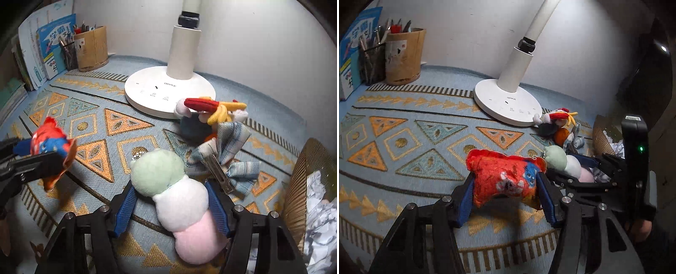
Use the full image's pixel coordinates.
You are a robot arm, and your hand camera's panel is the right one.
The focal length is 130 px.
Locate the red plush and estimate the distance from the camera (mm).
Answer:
(507, 179), 95 mm

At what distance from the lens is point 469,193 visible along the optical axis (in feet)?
0.289

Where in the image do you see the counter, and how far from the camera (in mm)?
(413, 147), 137 mm

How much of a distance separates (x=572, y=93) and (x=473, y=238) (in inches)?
19.36

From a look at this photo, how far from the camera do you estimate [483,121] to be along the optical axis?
0.707 ft

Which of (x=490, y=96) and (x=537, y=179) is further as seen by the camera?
(x=490, y=96)

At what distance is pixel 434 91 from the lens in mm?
219

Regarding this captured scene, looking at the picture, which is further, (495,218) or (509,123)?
(509,123)

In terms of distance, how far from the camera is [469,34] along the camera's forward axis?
22.2 cm

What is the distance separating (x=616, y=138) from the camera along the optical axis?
334 millimetres

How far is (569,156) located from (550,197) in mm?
146

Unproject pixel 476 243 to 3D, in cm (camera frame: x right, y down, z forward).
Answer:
(-3.0, 10.4, 9.9)

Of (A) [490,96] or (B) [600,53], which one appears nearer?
(A) [490,96]

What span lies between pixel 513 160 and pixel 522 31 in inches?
12.25

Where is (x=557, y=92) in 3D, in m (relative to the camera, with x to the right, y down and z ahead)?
(0.177, -0.164, 0.396)

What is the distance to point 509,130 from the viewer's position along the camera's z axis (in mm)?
225

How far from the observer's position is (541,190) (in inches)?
3.63

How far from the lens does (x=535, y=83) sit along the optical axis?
1.188 feet

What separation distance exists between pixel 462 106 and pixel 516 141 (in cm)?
11.6
